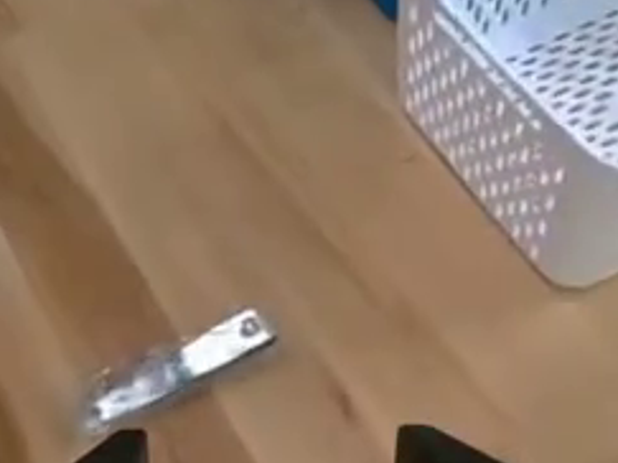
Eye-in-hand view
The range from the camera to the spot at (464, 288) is thirteen inches.
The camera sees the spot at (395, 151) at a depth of fifteen inches.
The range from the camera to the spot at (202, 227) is fourteen inches.
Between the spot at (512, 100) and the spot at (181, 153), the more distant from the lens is the spot at (181, 153).
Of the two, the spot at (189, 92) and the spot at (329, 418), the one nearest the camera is the spot at (329, 418).
